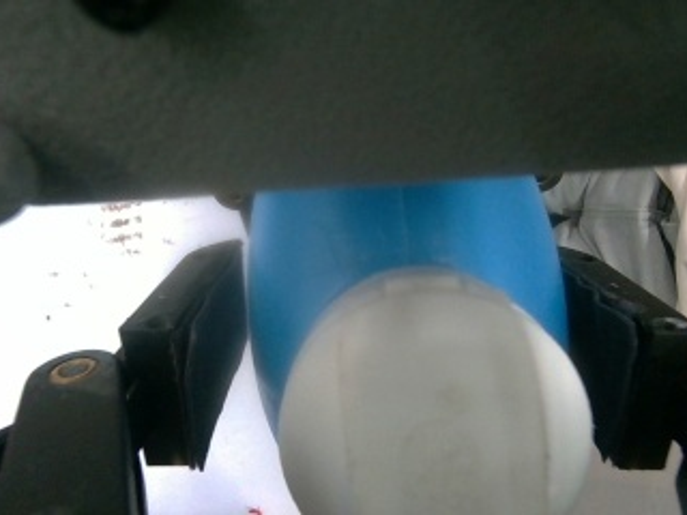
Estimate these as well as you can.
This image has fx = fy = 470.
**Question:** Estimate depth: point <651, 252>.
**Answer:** 0.409 m

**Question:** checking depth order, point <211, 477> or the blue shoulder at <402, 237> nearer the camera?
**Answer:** The blue shoulder at <402, 237>

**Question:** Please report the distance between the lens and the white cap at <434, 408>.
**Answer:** 0.058 m

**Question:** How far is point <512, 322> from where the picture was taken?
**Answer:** 0.063 m

